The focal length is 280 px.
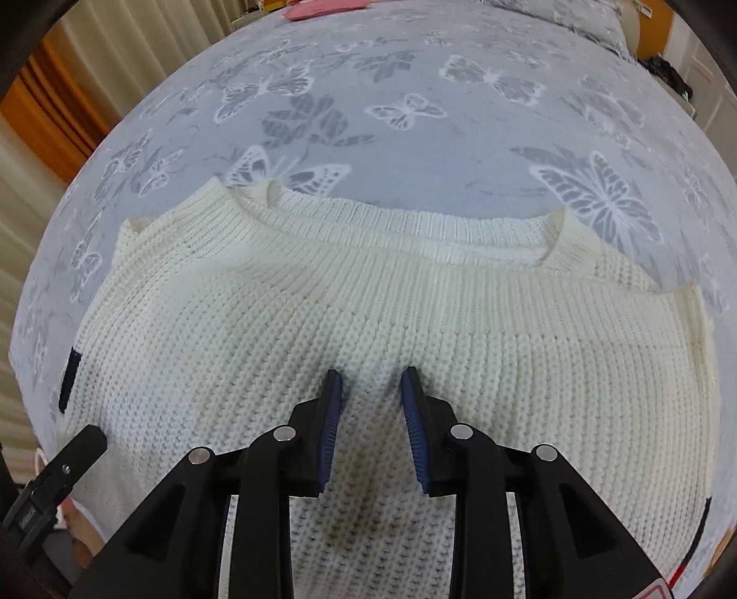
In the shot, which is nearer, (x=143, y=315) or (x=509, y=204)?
(x=143, y=315)

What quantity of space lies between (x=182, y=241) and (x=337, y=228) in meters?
0.10

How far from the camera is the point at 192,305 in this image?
0.13m

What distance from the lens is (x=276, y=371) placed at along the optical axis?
115mm

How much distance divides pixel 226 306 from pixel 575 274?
17.7cm

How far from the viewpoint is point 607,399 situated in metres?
0.09

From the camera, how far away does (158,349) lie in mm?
119

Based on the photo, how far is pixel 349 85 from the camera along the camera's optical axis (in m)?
0.24

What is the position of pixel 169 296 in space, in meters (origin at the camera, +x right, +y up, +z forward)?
(-0.113, 0.008, 0.132)

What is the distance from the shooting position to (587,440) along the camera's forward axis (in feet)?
0.29

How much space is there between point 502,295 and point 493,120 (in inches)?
7.26

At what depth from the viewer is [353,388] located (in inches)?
4.42

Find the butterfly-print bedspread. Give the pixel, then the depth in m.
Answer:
(415, 115), 0.204 m

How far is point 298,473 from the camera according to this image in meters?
0.06

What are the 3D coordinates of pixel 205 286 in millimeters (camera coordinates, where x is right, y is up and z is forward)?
(-87, 13, 134)

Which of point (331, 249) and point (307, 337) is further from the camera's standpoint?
point (331, 249)

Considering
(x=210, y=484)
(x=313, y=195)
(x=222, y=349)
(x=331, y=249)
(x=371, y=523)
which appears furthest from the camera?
(x=313, y=195)

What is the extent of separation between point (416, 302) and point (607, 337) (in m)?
0.10
